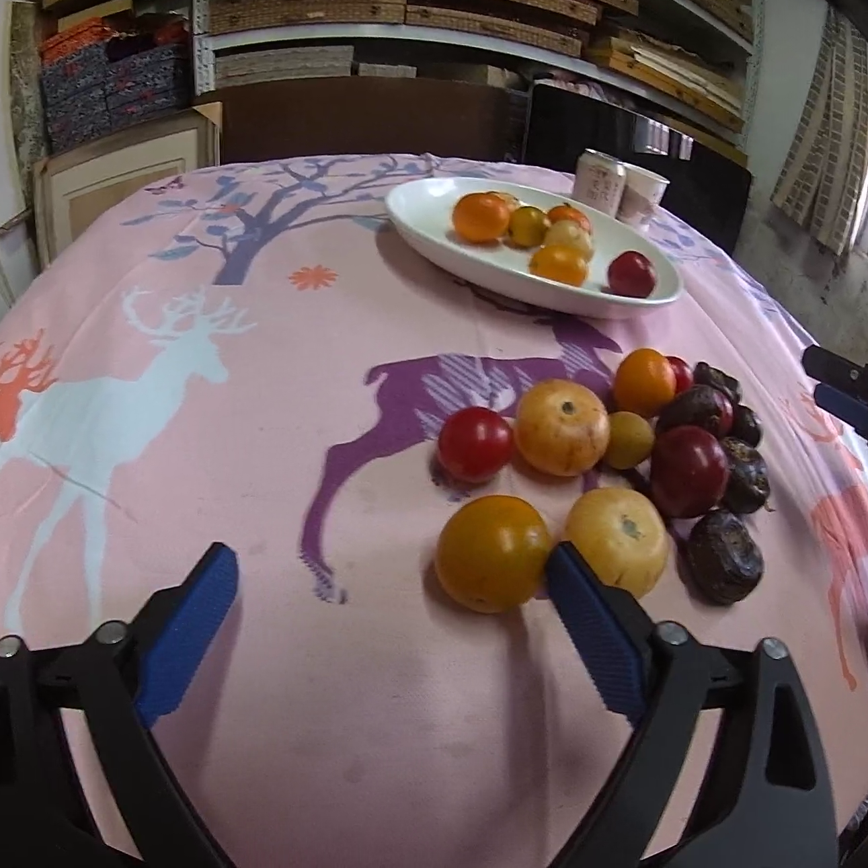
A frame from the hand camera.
[INFO] object width the red tomato @ 477,438: 3.0 centimeters
[INFO] depth at the white plate @ 421,208: 32.5 centimeters
[INFO] viewer distance to the paper cup @ 645,189: 39.1 centimeters
[INFO] nearer of the big yellow fruit @ 491,553 and the red tomato @ 477,438: the big yellow fruit
